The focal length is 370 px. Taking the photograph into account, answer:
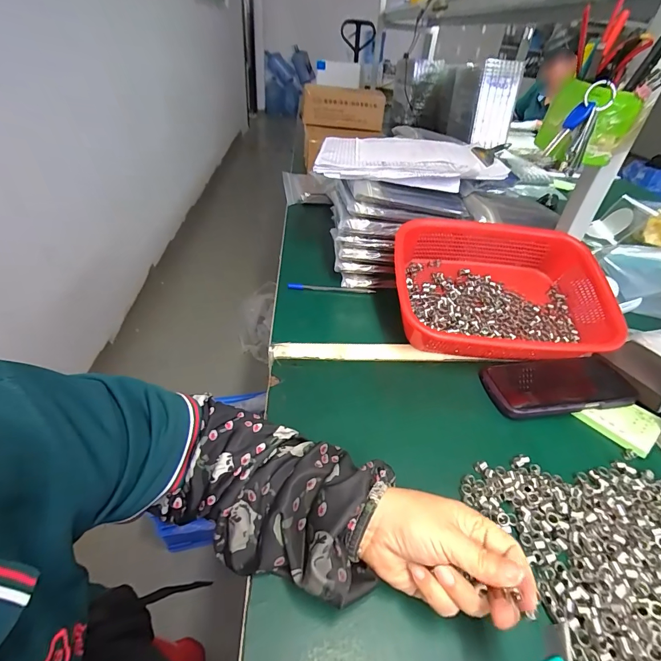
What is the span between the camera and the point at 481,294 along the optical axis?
0.532 m

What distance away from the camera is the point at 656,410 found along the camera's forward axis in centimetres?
41.8

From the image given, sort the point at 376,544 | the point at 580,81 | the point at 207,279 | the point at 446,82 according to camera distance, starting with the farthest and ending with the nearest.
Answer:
the point at 207,279 > the point at 446,82 > the point at 580,81 > the point at 376,544

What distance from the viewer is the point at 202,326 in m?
1.760

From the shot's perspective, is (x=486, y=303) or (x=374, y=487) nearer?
(x=374, y=487)

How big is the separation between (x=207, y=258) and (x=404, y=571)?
7.041ft

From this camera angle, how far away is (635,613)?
27.0 cm

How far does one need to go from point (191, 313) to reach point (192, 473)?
163.6 centimetres

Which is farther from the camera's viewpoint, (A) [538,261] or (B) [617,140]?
(A) [538,261]

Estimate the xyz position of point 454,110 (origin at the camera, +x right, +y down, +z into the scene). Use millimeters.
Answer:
(559, -997, 1598)

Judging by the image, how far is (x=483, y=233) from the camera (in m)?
0.540

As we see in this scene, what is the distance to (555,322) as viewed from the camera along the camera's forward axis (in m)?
0.519

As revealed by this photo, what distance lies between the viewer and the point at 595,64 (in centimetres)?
39.9

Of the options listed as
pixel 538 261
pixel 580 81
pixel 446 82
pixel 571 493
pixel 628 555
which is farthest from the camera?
pixel 446 82

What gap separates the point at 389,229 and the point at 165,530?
0.879 meters

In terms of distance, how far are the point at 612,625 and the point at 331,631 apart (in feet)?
0.661

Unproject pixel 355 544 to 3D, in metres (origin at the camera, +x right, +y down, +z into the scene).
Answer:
(0.018, 0.151, 0.268)

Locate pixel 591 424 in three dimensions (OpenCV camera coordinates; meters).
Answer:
(0.296, 0.105, 0.410)

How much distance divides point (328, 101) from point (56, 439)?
127.5 cm

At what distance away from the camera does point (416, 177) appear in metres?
0.550

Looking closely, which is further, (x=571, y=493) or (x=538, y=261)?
(x=538, y=261)

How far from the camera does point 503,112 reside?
4.945ft

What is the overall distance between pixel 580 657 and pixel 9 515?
36.4 cm
